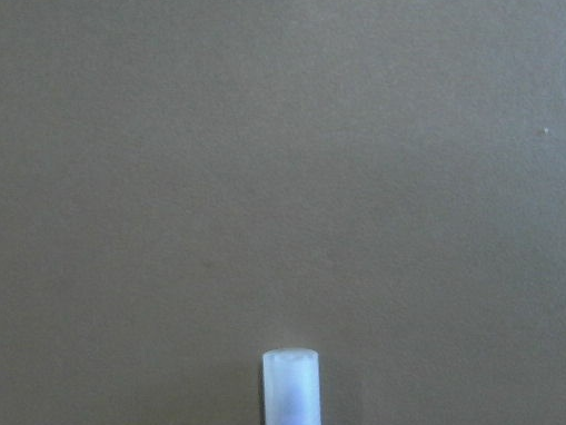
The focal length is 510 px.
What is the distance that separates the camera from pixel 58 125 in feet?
0.490

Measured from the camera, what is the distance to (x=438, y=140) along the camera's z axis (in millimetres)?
156

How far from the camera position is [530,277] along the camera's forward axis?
157mm

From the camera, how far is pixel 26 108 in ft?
0.489

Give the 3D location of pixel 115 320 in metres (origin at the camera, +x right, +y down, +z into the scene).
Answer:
(-0.049, 0.032, 0.150)

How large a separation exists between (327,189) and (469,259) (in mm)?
48

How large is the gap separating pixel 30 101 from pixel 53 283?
0.054 meters

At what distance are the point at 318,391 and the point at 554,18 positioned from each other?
132mm

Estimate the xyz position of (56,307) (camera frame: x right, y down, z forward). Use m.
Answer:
(-0.067, 0.028, 0.149)

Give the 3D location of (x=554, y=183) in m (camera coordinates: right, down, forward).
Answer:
(0.082, -0.009, 0.157)

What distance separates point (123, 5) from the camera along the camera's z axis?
151mm

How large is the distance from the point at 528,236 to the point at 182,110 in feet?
0.361

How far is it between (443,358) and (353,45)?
0.320ft

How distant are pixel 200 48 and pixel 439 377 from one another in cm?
12.1

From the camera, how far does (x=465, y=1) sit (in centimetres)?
15.7

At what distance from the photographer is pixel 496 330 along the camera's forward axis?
156 mm

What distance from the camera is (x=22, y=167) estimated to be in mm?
149

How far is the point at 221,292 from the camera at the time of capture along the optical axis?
15.1 cm
